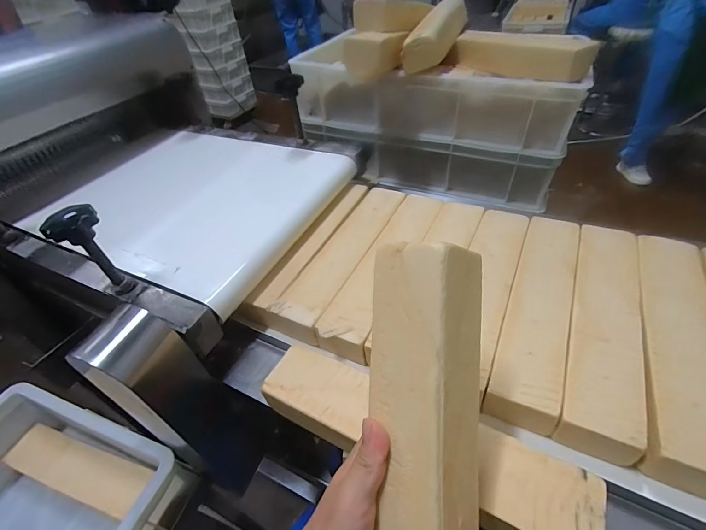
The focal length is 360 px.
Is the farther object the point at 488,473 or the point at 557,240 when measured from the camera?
the point at 557,240

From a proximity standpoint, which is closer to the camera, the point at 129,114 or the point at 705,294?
the point at 705,294

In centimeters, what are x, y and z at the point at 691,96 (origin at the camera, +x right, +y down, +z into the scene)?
(179.4, -89.1, 188.8)

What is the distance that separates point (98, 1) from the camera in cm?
138.1

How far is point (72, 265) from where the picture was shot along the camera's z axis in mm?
574

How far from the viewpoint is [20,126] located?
0.746 meters

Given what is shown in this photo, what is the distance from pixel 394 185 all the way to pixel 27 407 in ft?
3.057

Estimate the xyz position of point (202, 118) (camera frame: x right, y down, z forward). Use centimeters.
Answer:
(-42.8, -41.5, 101.4)

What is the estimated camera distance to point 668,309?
1.514ft

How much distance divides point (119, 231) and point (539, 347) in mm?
980

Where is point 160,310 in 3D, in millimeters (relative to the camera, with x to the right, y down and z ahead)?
(-262, 62, 486)

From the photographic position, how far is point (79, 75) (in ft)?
2.650

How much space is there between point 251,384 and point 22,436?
54.9 centimetres

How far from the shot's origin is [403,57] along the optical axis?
735 millimetres

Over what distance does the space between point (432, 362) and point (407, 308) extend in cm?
4.0

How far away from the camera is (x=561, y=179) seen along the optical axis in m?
2.388

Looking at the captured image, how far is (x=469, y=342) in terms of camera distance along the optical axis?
27.6 cm

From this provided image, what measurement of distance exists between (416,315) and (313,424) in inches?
9.28

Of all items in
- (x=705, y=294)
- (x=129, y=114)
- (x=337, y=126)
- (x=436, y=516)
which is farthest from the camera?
(x=129, y=114)

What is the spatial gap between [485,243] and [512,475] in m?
0.353

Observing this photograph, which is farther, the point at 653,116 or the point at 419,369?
the point at 653,116

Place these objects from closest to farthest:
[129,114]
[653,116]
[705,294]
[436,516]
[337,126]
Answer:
[436,516] < [705,294] < [337,126] < [129,114] < [653,116]

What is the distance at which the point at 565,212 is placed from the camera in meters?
1.995
